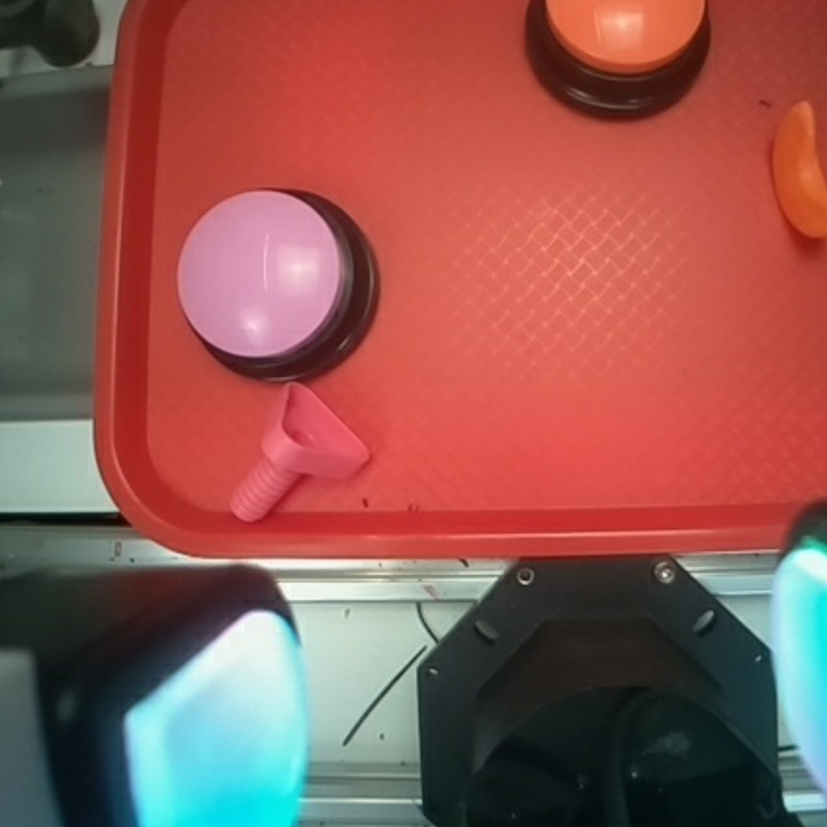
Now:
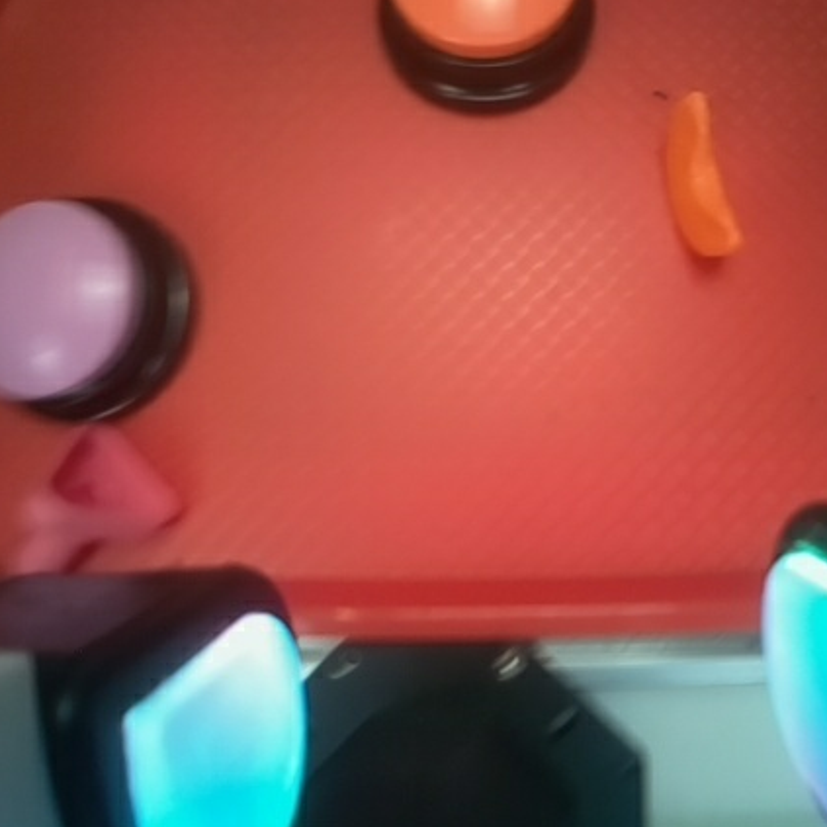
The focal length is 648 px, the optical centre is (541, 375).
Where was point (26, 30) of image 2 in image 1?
[203, 39]
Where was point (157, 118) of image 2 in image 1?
[334, 121]
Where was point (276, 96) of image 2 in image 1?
[439, 104]
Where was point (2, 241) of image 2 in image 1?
[219, 225]
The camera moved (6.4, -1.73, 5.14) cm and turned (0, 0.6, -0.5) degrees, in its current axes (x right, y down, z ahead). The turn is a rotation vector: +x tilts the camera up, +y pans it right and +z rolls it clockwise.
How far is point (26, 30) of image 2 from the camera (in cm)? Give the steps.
Match in image 1: (203, 39)
Lens distortion: too large to triangulate
Depth ≈ 28.6 cm
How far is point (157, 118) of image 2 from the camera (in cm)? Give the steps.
Match in image 1: (334, 121)
Lens distortion: too large to triangulate
Depth ≈ 28.5 cm
